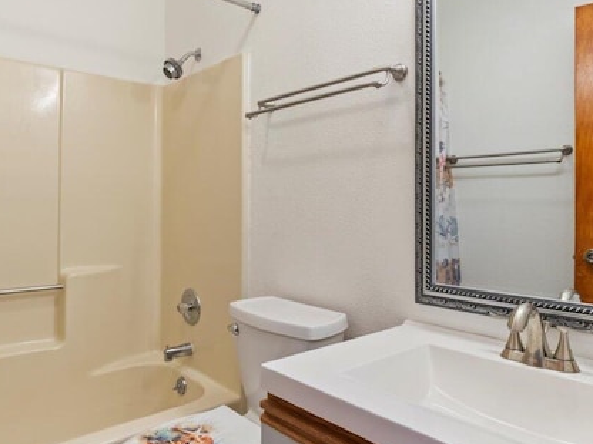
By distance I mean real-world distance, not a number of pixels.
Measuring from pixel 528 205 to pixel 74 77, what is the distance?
2.03 metres

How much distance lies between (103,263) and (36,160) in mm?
583

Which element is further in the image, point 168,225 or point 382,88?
point 168,225

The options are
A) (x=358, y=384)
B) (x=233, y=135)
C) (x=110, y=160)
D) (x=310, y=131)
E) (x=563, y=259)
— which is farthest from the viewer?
(x=110, y=160)

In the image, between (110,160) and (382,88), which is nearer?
(382,88)

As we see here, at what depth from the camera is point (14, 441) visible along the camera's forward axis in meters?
1.87

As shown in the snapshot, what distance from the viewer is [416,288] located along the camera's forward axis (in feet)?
4.18

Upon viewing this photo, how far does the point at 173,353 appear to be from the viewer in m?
1.97

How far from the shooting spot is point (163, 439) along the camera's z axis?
4.30ft

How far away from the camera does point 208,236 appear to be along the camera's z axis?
2070 mm

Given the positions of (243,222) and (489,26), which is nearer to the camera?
(489,26)

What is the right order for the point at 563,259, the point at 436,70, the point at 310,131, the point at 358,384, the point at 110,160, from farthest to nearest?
the point at 110,160 → the point at 310,131 → the point at 436,70 → the point at 563,259 → the point at 358,384

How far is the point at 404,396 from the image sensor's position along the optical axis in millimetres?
1015

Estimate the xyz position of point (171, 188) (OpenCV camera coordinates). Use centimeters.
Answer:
(-66, -18, 234)

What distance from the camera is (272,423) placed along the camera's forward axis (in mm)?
929

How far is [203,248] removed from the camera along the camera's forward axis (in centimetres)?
210

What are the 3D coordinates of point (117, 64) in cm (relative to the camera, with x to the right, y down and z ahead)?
(-94, -83, 235)

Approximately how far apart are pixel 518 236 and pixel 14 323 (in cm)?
206

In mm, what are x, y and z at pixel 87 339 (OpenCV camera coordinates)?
(-1010, 567, 2152)

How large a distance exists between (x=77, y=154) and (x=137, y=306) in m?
0.83

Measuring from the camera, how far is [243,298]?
186 centimetres

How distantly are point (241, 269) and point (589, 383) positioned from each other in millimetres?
1270

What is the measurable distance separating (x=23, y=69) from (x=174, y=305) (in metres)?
1.31
